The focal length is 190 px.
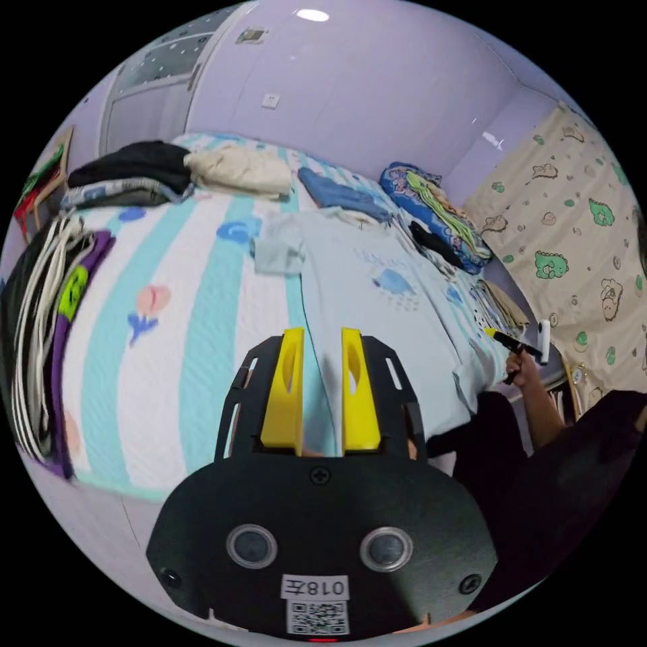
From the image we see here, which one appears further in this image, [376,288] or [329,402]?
[376,288]

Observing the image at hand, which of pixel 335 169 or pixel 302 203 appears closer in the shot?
pixel 302 203

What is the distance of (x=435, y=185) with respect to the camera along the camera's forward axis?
129.8 centimetres

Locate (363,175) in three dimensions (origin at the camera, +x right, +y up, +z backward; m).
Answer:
(0.337, 1.357, -1.335)

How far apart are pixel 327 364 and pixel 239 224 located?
1.314 feet

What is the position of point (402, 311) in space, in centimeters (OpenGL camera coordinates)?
(21.0, 4.9, -49.0)

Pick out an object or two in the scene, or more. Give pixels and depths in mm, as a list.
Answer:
- striped bed (168, 317): 220 mm
- light blue short-sleeve shirt (367, 283): 487 mm

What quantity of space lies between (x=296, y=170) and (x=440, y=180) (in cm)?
152.3

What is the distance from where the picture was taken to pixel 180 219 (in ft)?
1.069

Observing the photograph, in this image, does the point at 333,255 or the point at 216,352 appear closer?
the point at 216,352

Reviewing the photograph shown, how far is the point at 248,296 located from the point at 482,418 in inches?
27.56

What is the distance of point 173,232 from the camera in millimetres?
299

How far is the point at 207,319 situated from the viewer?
0.818 ft

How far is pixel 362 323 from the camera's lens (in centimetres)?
39.6

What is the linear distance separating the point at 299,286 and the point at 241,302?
0.127 metres

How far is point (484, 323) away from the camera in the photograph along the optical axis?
0.844 meters

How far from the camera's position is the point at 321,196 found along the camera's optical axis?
1.907ft

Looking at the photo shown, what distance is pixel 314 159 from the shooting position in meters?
1.093
